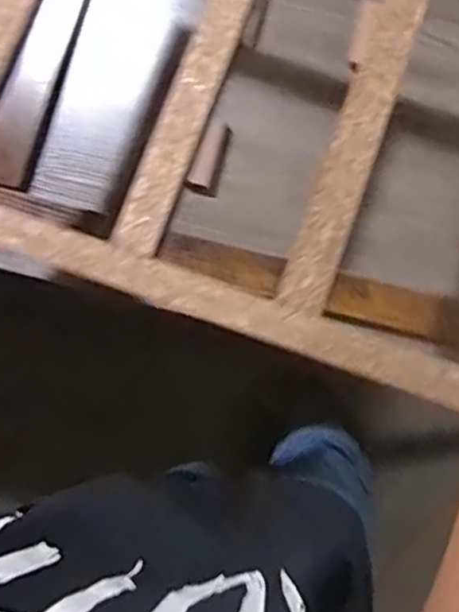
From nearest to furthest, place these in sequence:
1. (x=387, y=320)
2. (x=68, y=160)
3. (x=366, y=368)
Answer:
1. (x=366, y=368)
2. (x=387, y=320)
3. (x=68, y=160)

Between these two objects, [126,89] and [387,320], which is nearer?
[387,320]

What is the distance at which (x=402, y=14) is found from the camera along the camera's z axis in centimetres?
50.1

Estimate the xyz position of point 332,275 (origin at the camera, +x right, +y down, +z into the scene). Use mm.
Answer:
(84, -26, 505)

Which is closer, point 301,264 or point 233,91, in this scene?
point 301,264

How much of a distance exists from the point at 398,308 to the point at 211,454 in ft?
1.40

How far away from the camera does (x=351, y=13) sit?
694mm

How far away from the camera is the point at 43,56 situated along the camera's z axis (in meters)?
0.72

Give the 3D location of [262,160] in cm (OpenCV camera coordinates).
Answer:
(3.8, -17.0, 72.1)

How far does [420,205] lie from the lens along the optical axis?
2.213 feet

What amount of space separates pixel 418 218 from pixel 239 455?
47.4cm

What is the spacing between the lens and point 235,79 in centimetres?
71.9

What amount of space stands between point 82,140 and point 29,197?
93 millimetres

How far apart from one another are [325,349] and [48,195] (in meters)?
0.41

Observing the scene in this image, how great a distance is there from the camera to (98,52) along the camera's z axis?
761mm

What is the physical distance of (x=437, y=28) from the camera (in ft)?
2.18

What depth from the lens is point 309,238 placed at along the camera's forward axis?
0.51 metres

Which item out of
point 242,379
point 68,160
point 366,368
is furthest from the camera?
point 242,379

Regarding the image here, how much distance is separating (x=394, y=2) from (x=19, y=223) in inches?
14.87

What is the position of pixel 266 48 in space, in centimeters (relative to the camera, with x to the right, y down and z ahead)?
(4.2, -30.4, 71.0)

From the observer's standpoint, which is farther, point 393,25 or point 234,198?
point 234,198

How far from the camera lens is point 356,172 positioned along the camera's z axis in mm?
506

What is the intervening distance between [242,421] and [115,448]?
186 millimetres
